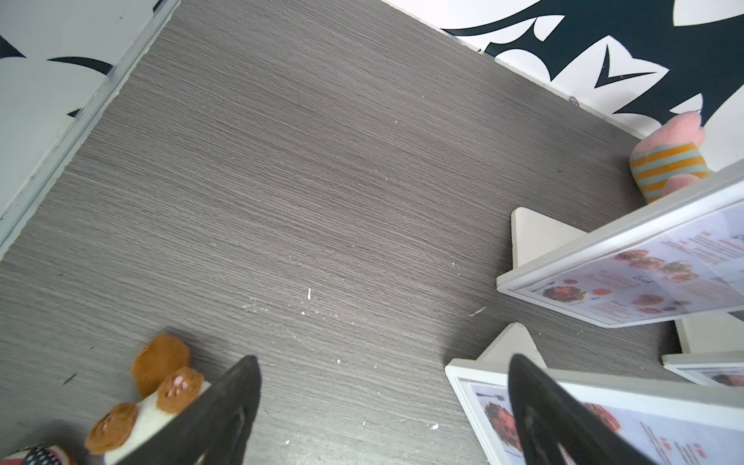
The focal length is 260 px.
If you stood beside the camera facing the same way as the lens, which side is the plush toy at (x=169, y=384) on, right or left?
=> left
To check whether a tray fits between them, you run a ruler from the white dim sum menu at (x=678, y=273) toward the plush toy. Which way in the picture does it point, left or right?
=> left
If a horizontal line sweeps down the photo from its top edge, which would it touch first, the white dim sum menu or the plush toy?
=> the white dim sum menu
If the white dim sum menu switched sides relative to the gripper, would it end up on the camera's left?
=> yes
